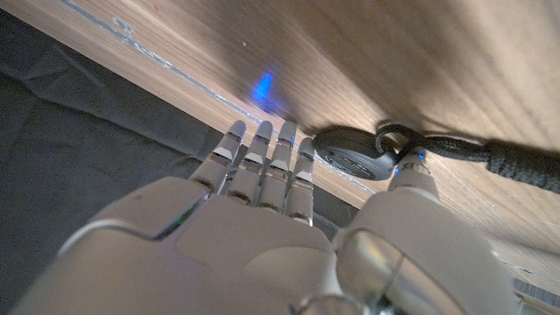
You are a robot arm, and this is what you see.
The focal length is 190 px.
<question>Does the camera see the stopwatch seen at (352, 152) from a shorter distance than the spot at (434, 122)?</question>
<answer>No.</answer>
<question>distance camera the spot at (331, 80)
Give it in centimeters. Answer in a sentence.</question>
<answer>The distance between the lens and the spot at (331, 80) is 10.3 centimeters.</answer>
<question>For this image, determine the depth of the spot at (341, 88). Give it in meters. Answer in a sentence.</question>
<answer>From the viewpoint of this photo, the spot at (341, 88) is 0.106 meters away.</answer>
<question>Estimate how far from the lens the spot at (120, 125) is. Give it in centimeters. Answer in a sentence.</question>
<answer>From the lens, the spot at (120, 125) is about 39.9 centimeters away.</answer>
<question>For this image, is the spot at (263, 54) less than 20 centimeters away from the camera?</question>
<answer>Yes.</answer>
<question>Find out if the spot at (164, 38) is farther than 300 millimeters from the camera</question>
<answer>No.</answer>
